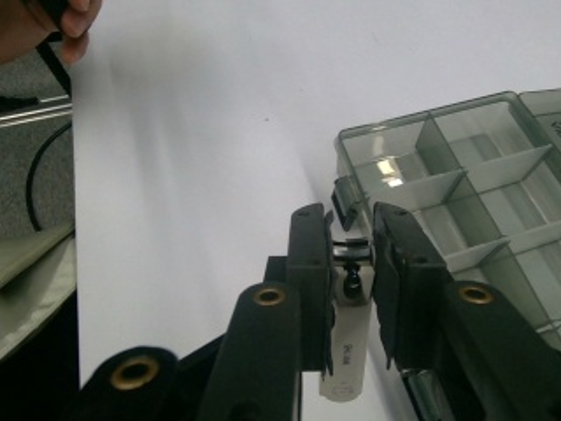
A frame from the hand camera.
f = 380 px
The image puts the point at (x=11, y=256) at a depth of 318 mm.
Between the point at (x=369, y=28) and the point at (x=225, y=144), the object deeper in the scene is the point at (x=369, y=28).
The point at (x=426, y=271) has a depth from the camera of 71 mm.
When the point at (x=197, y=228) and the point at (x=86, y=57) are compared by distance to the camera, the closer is the point at (x=197, y=228).
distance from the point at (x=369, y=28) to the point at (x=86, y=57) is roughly 249 mm
